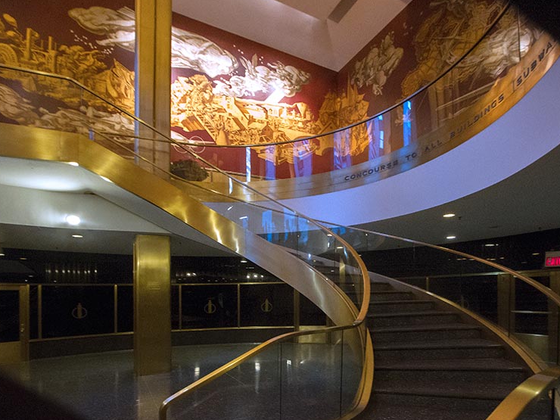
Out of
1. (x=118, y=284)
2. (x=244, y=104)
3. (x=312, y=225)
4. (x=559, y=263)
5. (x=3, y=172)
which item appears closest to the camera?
(x=3, y=172)

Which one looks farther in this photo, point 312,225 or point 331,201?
point 331,201

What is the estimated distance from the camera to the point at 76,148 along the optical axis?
5357mm

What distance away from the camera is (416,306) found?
19.6 feet

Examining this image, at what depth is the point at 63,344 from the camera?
29.9 ft

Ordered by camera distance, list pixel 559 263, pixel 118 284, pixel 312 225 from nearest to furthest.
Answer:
pixel 312 225 → pixel 559 263 → pixel 118 284

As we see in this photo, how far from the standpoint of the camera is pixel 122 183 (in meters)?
5.94

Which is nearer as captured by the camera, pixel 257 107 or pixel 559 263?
pixel 559 263

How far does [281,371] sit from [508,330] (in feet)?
9.95

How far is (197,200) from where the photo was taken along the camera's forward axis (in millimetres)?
6769

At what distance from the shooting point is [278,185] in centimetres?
1005

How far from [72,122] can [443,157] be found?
5.56 meters

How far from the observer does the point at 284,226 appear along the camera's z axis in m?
6.99

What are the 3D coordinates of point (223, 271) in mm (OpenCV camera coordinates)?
(-1576, 1714, 11325)

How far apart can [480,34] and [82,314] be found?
11.9 meters

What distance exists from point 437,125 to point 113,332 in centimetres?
885

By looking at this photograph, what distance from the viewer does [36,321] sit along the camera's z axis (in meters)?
8.70

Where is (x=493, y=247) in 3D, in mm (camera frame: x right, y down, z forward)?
(5435, 944, 10200)

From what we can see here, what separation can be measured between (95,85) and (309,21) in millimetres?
6585

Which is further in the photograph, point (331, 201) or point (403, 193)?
point (331, 201)

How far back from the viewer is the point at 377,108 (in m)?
13.2

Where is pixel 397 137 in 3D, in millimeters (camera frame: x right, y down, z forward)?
(2371, -1465, 8073)

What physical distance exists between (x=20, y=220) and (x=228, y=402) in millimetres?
4434
